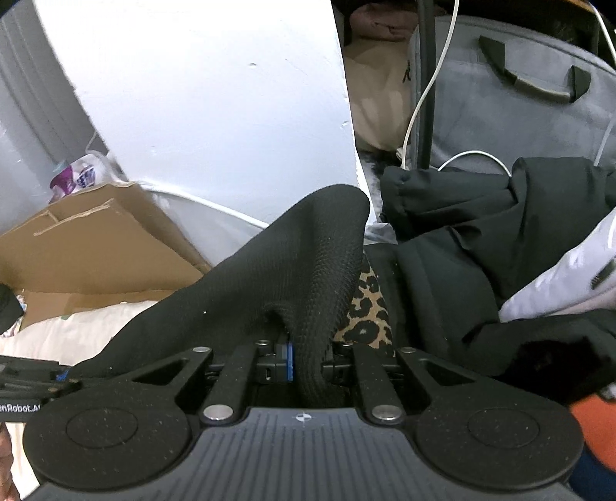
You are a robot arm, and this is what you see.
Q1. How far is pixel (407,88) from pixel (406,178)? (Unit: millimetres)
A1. 250

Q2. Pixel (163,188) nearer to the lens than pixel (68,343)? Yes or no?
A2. yes

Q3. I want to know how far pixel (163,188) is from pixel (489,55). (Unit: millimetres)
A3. 438

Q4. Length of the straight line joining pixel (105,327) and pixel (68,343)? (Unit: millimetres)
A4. 125

